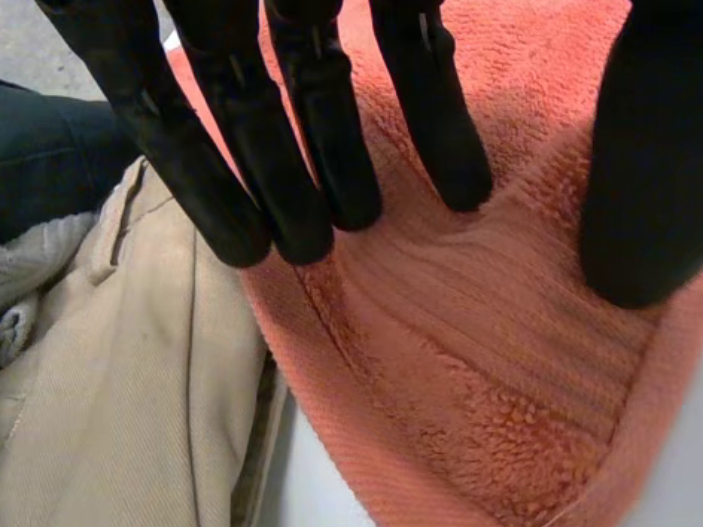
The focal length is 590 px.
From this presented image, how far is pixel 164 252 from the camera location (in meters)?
0.173

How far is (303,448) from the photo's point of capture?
0.456 ft

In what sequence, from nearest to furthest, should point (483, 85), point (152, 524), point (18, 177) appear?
1. point (152, 524)
2. point (483, 85)
3. point (18, 177)

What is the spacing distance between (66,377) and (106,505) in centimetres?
4.4

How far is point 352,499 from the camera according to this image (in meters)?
0.126

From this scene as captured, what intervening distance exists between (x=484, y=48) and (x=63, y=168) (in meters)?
0.173

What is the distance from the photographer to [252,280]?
14.6 centimetres

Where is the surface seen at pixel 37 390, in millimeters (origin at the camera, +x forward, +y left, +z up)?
(158, 82, -34)

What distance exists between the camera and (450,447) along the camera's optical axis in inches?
4.42

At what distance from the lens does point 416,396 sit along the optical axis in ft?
0.394

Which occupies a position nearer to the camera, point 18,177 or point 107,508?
point 107,508

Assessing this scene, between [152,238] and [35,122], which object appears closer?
[152,238]

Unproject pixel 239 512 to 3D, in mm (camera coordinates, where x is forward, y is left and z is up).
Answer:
(133, 26, -57)

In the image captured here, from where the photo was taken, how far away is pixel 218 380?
0.460ft

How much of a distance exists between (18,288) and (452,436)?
145mm

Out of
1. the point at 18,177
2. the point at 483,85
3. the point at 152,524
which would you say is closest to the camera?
the point at 152,524

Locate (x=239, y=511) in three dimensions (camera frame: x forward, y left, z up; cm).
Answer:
(13.3, 2.6, -5.7)

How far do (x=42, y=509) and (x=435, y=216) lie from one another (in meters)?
0.110

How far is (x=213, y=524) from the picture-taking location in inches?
4.74

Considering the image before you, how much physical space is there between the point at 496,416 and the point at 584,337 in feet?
0.075

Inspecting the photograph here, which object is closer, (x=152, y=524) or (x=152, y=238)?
(x=152, y=524)

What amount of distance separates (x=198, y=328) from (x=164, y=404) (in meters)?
0.021

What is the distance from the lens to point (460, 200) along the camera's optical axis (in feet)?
0.439
